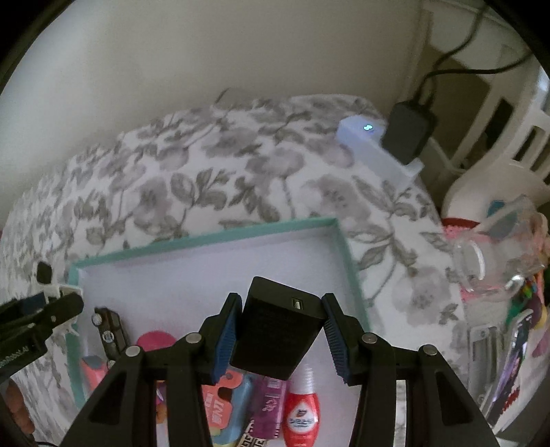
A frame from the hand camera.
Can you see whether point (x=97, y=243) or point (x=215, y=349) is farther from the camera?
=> Point (x=97, y=243).
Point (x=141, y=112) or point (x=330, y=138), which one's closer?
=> Point (x=330, y=138).
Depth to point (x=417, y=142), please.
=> Approximately 0.162 m.
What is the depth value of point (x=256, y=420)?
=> Approximately 0.109 m.
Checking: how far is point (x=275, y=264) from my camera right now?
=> Approximately 0.180 m.
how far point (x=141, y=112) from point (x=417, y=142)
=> Approximately 0.470 m.
